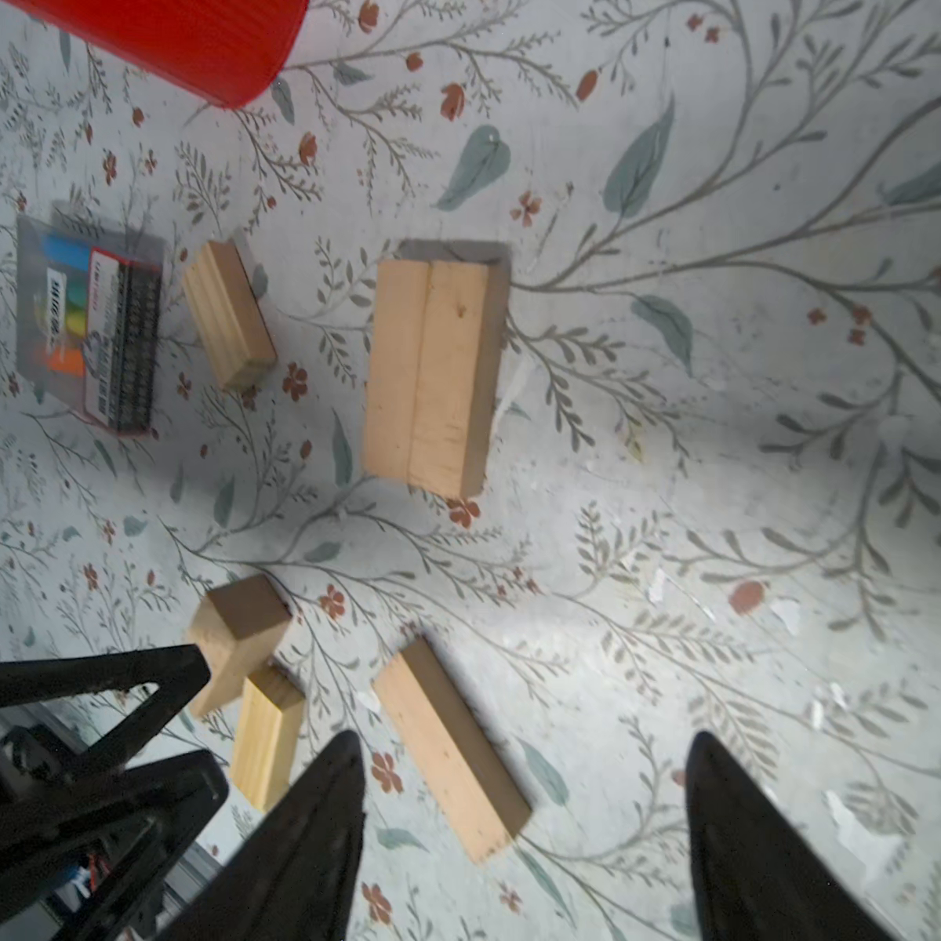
<question>Looking down the gripper's axis, how far ahead of the tips is the crayon packet at (92, 326)? (Unit: metres) Round it.</question>
<answer>0.24</answer>
<question>lateral offset of the crayon packet at (92, 326) from the gripper fingers? (Unit: metres) Round it. Count right as positive.</question>
<answer>-0.24</answer>
